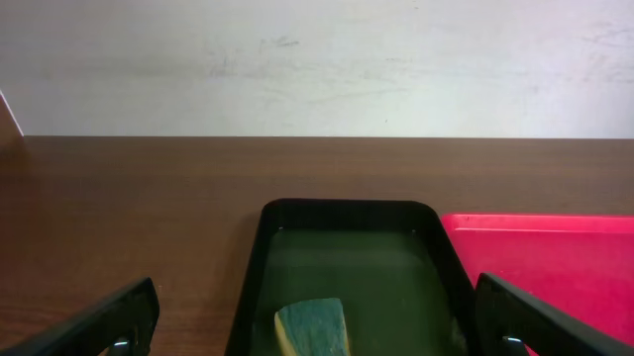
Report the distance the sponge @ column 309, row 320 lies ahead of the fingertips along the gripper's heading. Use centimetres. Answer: 9.9
